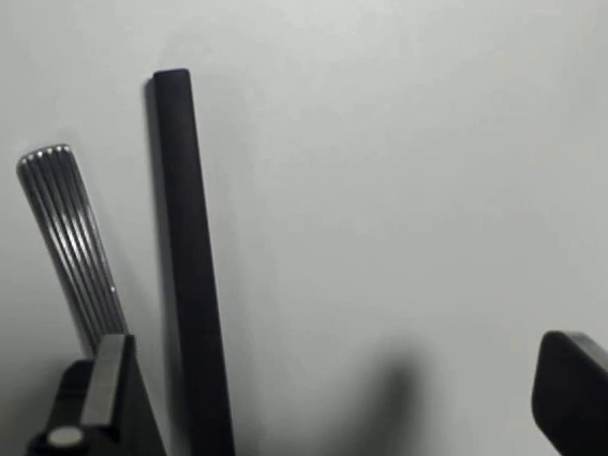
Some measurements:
* **far object pixel (603,435) vs the ribbed strip seen at (70,238):** The ribbed strip seen at (70,238).
* **depth reading for pixel (249,113):** 0.20 m.
* **camera-to-pixel (190,410) distance:** 0.20 m.
* **pixel (440,233) observed depth:** 0.21 m.
* **more distant of pixel (475,265) / pixel (27,282):** Pixel (475,265).
* **distance from the ribbed strip seen at (70,238) to pixel (475,265):** 0.11 m.
* **pixel (56,338) distance from lens:** 0.19 m.
